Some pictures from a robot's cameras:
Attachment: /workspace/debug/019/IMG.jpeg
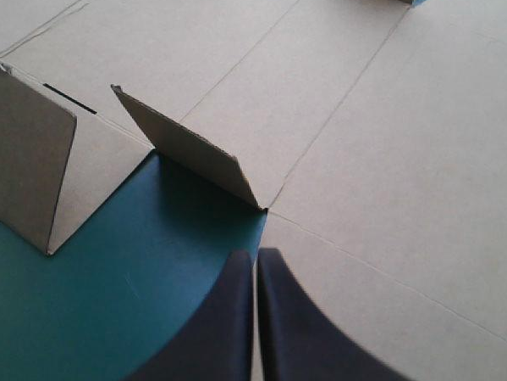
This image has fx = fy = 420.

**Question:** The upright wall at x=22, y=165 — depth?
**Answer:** approx. 31.2cm

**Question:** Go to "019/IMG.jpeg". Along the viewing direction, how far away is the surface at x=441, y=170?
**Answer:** approx. 32.1cm

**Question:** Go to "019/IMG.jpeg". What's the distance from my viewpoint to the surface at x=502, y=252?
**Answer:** approx. 29.0cm

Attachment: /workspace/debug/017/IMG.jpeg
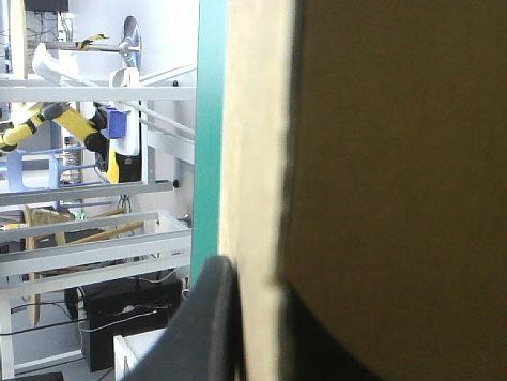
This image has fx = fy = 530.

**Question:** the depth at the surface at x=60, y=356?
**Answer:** approx. 262.6cm

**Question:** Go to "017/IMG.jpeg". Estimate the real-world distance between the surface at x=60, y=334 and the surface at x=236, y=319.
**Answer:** approx. 283.0cm

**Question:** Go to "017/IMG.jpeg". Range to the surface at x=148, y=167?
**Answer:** approx. 304.4cm

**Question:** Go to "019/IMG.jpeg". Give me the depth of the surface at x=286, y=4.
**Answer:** approx. 42.0cm

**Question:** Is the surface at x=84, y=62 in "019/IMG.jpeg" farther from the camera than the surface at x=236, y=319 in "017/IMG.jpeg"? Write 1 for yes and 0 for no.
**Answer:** 1

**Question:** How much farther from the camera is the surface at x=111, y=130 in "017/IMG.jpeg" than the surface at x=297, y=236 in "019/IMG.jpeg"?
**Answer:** 266.1cm

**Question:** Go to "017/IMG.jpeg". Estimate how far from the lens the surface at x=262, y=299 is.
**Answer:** approx. 9.2cm

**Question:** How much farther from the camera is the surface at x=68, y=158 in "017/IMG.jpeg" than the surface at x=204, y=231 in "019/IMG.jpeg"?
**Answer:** 337.0cm

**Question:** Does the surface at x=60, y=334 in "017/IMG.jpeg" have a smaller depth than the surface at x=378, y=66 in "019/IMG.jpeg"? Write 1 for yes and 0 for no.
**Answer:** 0

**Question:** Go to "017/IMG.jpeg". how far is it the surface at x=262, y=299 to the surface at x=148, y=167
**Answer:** approx. 301.8cm

